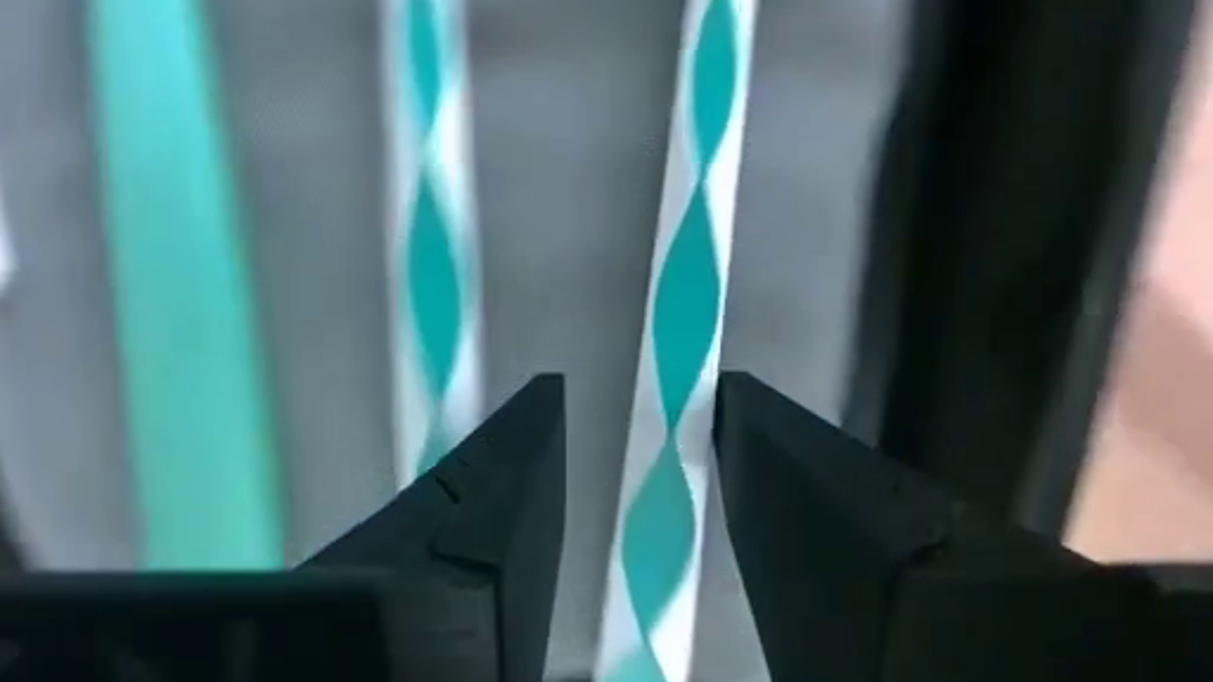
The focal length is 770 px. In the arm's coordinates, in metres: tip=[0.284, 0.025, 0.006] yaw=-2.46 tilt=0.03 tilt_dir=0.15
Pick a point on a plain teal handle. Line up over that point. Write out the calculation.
Plain teal handle: pixel (185, 294)
Going straight down, the gripper lands at: (661, 416)
Error right in the image ≈ -0.063 m
Error up in the image ≈ 0.020 m
Image right, in the arm's axes = (cos(yaw), sin(yaw)) = (cos(-2.46), sin(-2.46)) = (-0.777, -0.630)
Image up, in the arm's axes = (-sin(yaw), cos(yaw)) = (0.630, -0.777)
Move = error right · image right + error up · image up = -0.063 · (-0.777, -0.630) + 0.020 · (0.630, -0.777) = (0.062, 0.024) m
Goal = tip + move = (0.284, 0.025) + (0.062, 0.024) = (0.346, 0.049) m
Length of the move = √(0.062² + 0.024²) = 0.066 m
Lined up before moving (within 0.02 m)? 0.066 ≥ 0.02, so no
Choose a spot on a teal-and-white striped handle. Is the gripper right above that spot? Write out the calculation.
Teal-and-white striped handle: pixel (685, 313)
Going straight down, the gripper lands at: (661, 416)
Error right in the image ≈ 0.003 m
Error up in the image ≈ 0.016 m
Image right, in the arm's axes = (cos(yaw), sin(yaw)) = (cos(-2.46), sin(-2.46)) = (-0.777, -0.630)
Image up, in the arm's axes = (-sin(yaw), cos(yaw)) = (0.630, -0.777)
Move = error right · image right + error up · image up = 0.003 · (-0.777, -0.630) + 0.016 · (0.630, -0.777) = (0.008, -0.014) m
Goal = tip + move = (0.284, 0.025) + (0.008, -0.014) = (0.292, 0.011) m
Length of the move = √(0.008² + (-0.014)²) = 0.016 m
Lined up (within 0.02 m)? 0.016 < 0.02, so yes
